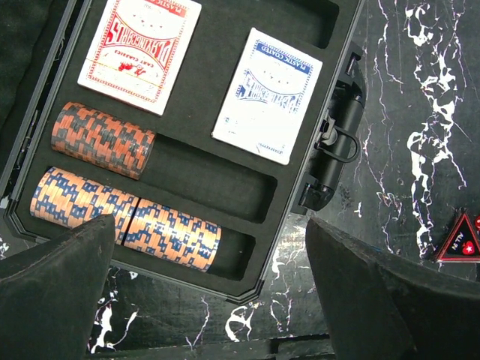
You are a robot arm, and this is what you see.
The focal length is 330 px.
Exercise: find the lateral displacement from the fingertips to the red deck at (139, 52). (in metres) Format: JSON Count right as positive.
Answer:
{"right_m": -0.053}
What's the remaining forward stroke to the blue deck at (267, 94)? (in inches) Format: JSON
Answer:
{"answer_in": 5.4}
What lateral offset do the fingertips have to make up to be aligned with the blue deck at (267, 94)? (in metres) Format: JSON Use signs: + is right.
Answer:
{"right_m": 0.045}
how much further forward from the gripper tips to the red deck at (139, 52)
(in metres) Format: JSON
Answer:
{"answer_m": 0.146}
